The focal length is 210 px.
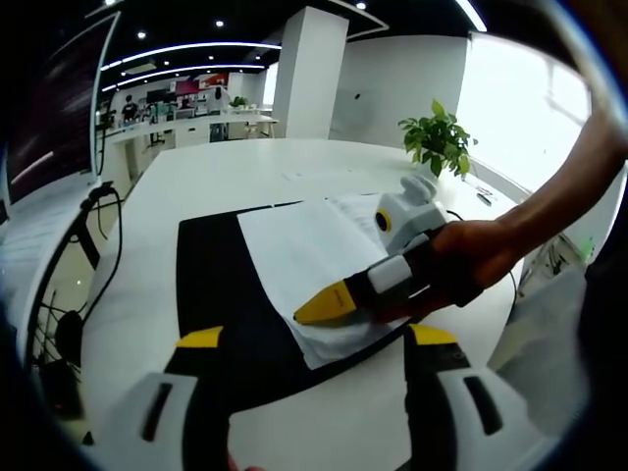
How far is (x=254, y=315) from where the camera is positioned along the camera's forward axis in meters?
0.206

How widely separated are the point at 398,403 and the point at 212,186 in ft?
1.746

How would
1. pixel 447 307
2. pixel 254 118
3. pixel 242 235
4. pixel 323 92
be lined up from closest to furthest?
pixel 447 307 < pixel 242 235 < pixel 254 118 < pixel 323 92

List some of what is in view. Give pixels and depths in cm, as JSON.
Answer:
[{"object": "page", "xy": [303, 245], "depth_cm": 31.2}]

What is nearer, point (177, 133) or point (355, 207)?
point (355, 207)

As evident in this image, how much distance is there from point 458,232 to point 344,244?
0.604 feet

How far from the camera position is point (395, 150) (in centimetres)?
133.9

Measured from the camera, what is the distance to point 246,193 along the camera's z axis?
1.434 feet

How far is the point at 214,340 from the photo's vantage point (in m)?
0.082

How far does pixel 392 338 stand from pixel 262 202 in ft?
1.117

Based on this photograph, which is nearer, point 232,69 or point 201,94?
point 201,94

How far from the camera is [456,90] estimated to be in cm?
160.0

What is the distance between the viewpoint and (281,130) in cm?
270.2

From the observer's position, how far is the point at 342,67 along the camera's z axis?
2.865 metres

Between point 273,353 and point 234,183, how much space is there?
417 millimetres

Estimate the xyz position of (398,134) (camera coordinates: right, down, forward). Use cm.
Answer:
(116.4, -141.4, 249.5)

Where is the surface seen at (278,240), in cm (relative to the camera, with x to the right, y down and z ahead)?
(-5.8, 0.8, 31.4)

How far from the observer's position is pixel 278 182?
50.7 centimetres
